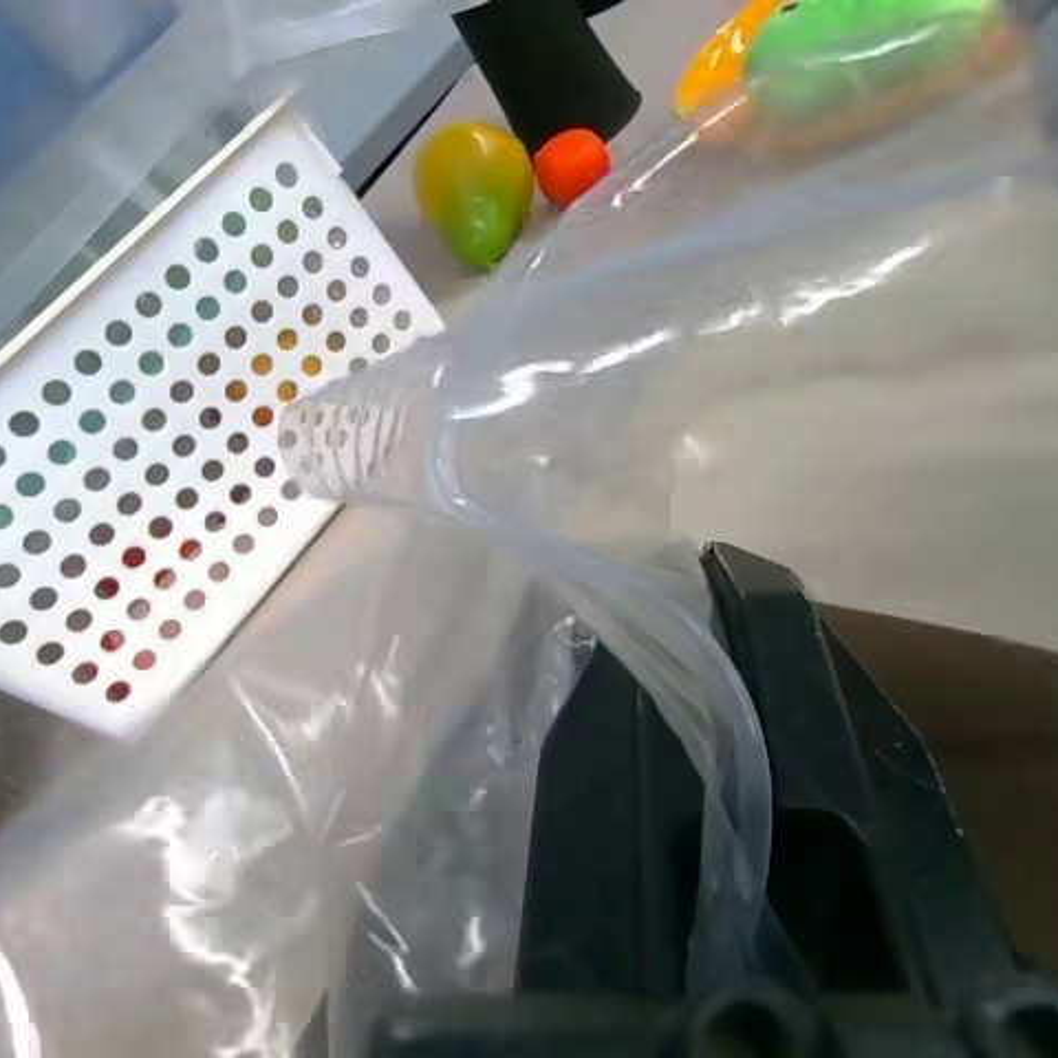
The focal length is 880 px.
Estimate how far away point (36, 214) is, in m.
0.317
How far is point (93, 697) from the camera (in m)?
0.346
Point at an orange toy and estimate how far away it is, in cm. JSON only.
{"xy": [571, 164], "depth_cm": 46.0}
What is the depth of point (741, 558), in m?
0.084
